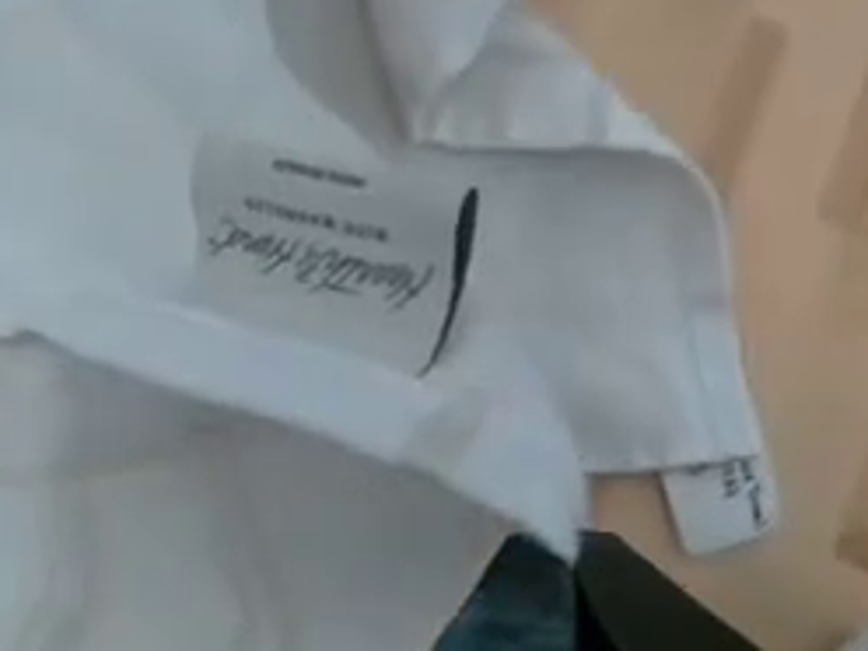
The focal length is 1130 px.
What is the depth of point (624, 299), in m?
0.36
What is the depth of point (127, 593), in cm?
34.0
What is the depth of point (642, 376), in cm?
36.4
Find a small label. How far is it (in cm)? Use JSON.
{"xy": [719, 491], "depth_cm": 36.5}
